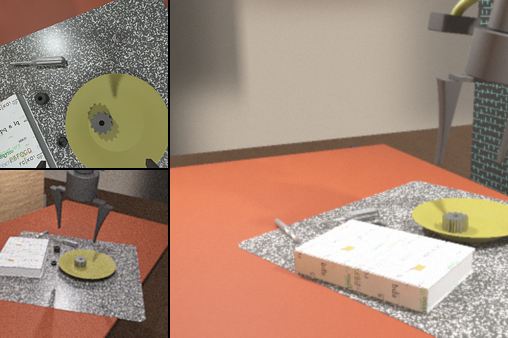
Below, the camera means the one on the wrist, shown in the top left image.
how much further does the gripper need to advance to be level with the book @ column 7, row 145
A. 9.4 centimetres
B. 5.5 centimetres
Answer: A
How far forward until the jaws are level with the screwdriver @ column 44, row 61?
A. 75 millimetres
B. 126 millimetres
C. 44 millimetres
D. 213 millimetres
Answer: B
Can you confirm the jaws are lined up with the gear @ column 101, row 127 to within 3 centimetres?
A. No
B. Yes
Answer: B
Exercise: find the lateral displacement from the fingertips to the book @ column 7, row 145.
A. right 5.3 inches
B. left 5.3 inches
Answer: B
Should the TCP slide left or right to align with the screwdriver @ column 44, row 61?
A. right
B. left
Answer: B
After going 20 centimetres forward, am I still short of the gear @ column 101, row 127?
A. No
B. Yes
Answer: A
